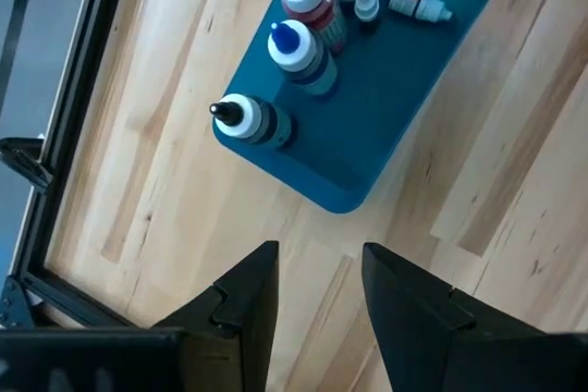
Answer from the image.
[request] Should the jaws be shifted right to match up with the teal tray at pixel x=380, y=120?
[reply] Yes.
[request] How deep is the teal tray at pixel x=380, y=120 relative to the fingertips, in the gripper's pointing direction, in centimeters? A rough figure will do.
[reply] 20 centimeters.
